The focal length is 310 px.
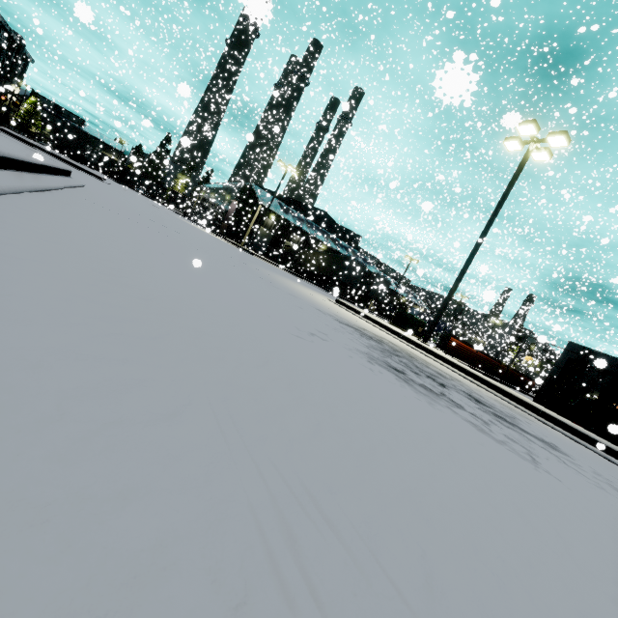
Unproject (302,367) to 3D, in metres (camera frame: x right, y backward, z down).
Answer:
(-0.05, -2.24, 0.42)

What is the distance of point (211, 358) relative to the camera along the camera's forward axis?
1.61 meters

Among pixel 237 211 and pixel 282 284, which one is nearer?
pixel 282 284

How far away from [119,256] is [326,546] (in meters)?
2.87

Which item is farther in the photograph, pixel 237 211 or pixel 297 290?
pixel 237 211

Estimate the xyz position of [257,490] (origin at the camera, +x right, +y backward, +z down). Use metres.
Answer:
(-0.15, -0.89, 0.52)

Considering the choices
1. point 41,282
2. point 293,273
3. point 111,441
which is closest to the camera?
point 111,441

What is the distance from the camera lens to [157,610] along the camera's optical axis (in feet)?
1.69

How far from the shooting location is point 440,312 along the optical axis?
45.9 ft

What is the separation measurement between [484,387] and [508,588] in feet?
30.2

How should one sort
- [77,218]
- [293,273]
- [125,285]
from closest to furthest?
[125,285] < [77,218] < [293,273]

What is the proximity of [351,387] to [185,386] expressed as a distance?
1463 mm

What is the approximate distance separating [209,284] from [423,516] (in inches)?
122

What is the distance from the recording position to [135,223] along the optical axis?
6.18 metres

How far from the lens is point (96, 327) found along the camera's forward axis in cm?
133

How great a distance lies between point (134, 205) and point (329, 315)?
34.6 ft

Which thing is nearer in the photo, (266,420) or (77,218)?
(266,420)

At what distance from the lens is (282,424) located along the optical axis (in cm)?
131

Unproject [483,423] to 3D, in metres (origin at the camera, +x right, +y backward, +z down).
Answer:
(2.04, -3.62, 1.34)

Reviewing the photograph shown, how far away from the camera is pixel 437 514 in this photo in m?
1.22

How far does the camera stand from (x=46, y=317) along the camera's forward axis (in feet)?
4.06

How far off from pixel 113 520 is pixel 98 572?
10 cm

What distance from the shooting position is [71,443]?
736mm
